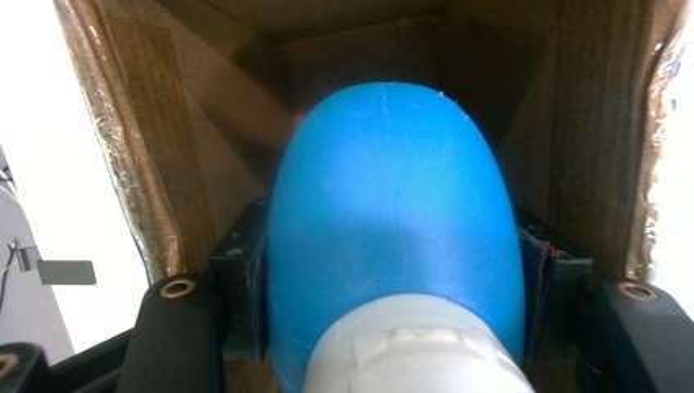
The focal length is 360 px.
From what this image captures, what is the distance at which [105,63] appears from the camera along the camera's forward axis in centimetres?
6.7

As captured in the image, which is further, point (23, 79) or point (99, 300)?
point (99, 300)

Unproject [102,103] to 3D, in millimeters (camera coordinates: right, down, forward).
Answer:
(-47, -18, 68)

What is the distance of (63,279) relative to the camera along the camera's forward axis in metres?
0.295

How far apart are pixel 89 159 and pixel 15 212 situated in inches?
4.38

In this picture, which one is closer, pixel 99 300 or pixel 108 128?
pixel 108 128

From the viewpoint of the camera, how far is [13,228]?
31.1 centimetres

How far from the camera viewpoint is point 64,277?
29.4 centimetres

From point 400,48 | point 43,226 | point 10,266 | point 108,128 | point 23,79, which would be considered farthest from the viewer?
point 10,266

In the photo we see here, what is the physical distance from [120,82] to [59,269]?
306 millimetres

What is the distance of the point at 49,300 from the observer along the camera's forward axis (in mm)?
318

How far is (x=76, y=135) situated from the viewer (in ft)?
0.846

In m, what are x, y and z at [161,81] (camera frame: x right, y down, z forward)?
(-0.045, -0.028, 0.085)

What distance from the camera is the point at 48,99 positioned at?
25.1 cm

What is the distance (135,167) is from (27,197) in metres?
0.289

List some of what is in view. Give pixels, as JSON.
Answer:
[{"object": "bottle", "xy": [393, 238]}]

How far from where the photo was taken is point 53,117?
0.255 meters
